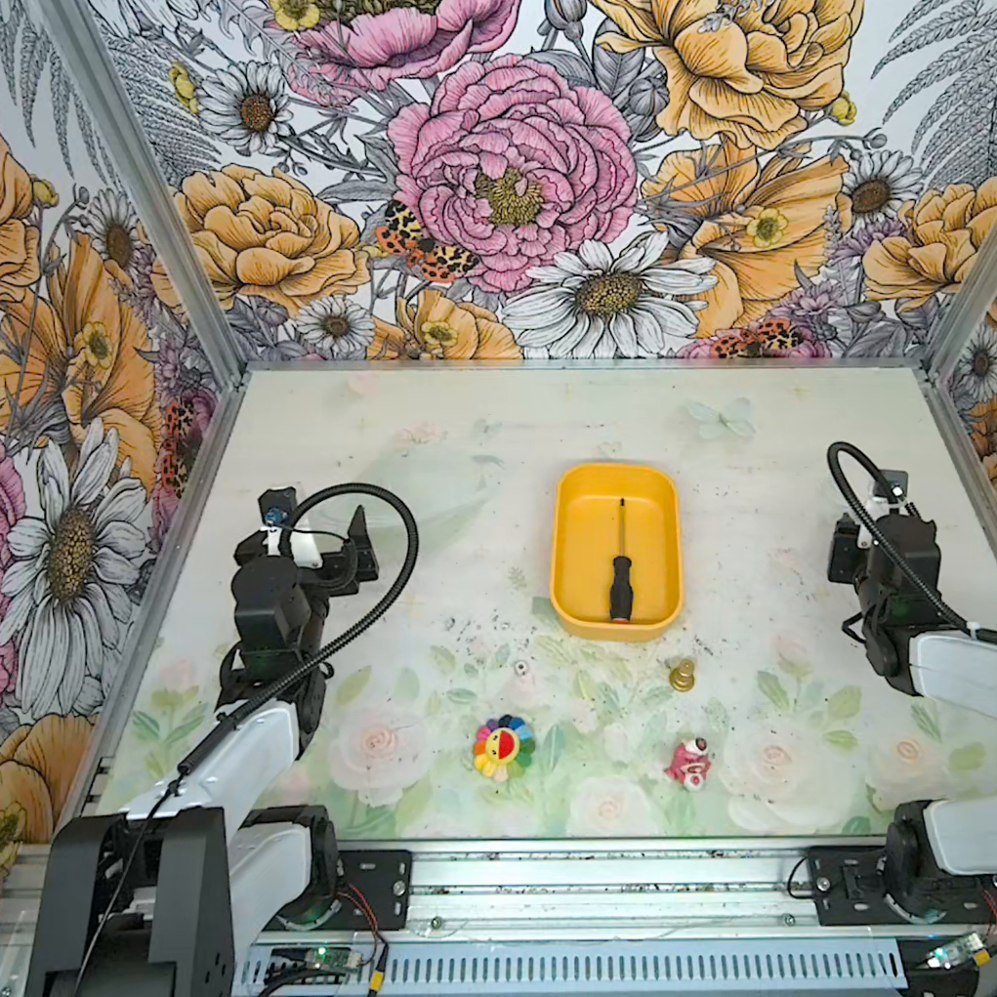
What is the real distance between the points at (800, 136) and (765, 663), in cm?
68.1
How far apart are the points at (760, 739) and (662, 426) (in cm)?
47.7
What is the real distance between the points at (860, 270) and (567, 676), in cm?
75.2
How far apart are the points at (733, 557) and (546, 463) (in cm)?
30.3
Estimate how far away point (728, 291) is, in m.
1.17
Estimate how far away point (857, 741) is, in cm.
85.4
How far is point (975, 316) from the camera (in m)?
1.18
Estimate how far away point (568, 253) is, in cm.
111.2
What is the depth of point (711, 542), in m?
1.03
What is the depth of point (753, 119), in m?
0.96
